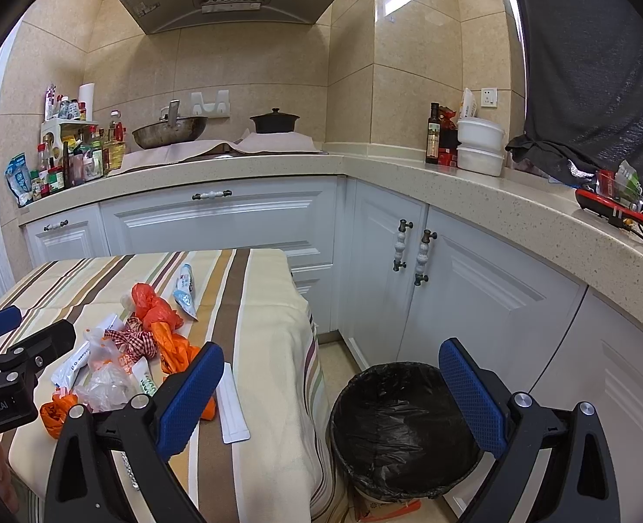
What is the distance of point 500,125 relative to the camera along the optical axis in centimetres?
67.6

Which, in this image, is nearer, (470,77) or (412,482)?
(412,482)

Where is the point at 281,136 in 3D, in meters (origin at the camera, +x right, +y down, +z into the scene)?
(-0.147, -0.450, 0.880)

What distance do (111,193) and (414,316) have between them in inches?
35.31

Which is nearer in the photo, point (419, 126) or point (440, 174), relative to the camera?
point (440, 174)

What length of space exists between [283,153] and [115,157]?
74.3 cm

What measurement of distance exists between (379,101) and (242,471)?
1.02m

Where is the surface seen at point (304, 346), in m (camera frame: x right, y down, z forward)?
(-0.021, 0.106, 0.324)

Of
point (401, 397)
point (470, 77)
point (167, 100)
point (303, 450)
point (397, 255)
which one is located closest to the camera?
point (303, 450)

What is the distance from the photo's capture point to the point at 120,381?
177mm

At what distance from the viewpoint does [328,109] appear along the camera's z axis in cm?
120.5

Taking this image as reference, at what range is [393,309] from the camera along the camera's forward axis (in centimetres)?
65.6

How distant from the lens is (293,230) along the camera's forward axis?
33.69 inches

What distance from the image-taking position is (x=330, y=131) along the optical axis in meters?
1.22

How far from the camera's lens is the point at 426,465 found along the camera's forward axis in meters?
0.35

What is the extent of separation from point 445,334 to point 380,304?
261 mm

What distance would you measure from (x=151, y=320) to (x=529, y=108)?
49.51 inches

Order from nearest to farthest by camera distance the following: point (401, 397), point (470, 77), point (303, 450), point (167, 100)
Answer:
point (303, 450)
point (401, 397)
point (470, 77)
point (167, 100)

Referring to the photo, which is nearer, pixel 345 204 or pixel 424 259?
pixel 424 259

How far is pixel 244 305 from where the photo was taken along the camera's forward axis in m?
0.36

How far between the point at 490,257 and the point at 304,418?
1.140 ft

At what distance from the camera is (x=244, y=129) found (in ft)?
3.77

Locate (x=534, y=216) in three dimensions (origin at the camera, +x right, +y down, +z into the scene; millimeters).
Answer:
(257, -58, 244)
